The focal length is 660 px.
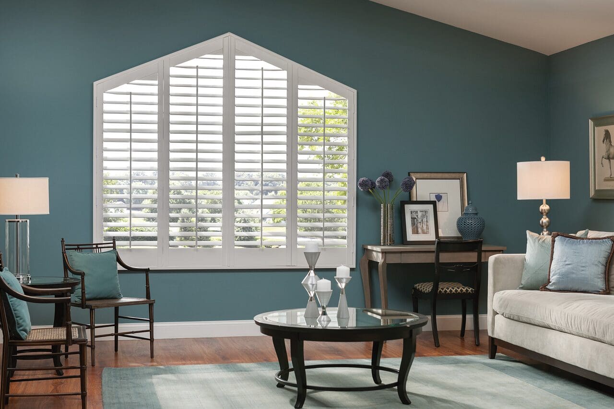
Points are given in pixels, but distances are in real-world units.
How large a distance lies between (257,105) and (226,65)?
1.33ft

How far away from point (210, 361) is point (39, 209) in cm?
152

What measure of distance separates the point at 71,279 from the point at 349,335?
2.08 meters

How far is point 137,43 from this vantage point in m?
5.32

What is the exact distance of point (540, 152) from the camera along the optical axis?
6.08 meters

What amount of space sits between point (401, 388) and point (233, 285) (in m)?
2.31

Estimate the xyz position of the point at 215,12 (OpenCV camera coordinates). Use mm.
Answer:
(-763, -1598, 5453)

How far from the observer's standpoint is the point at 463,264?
5566 mm

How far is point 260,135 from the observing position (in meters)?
5.47

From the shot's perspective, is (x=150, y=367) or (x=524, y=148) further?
(x=524, y=148)

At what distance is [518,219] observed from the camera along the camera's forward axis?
237 inches

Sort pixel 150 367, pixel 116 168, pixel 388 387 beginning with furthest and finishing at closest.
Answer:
pixel 116 168 > pixel 150 367 > pixel 388 387

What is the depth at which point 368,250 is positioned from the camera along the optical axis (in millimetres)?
5547

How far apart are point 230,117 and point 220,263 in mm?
1209

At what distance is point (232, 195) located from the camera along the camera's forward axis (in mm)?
5391

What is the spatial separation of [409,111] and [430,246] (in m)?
1.24

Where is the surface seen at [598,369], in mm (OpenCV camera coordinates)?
(1544, 873, 3473)

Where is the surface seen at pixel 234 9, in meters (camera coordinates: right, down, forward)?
(-0.60, -1.63, 5.48)

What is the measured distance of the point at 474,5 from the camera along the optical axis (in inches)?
206

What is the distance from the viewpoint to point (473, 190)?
5.93 m

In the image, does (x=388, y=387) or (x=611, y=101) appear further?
(x=611, y=101)

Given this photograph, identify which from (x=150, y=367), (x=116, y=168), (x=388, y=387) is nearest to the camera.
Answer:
(x=388, y=387)

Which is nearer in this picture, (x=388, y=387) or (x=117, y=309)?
(x=388, y=387)
